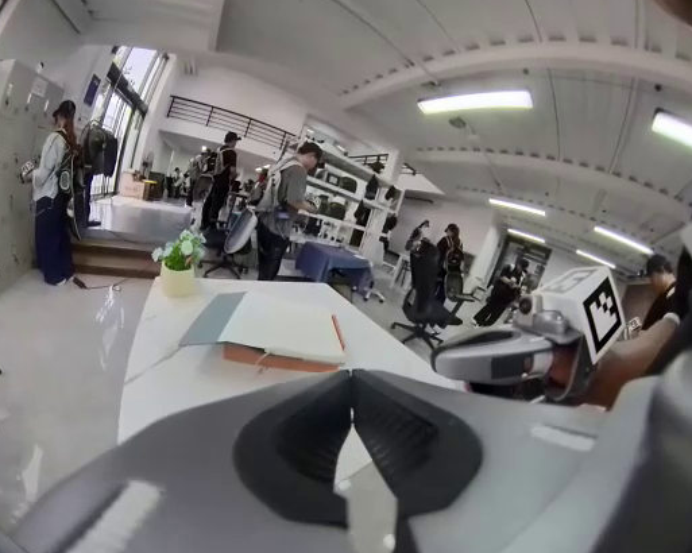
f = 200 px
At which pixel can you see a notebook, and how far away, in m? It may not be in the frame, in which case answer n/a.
(273,328), 0.38 metres

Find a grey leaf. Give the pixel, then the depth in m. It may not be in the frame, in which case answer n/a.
n/a

